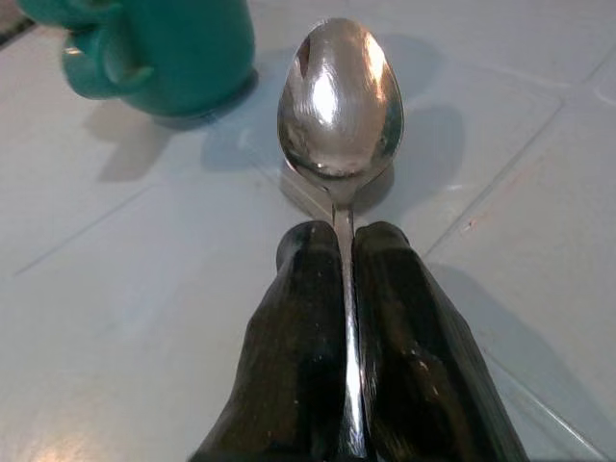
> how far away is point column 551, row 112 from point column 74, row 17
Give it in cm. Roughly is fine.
16
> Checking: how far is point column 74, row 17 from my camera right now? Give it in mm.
123
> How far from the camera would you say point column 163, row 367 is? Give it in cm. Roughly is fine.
10
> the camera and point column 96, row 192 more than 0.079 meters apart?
Yep
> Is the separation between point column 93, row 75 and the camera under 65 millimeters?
Nope
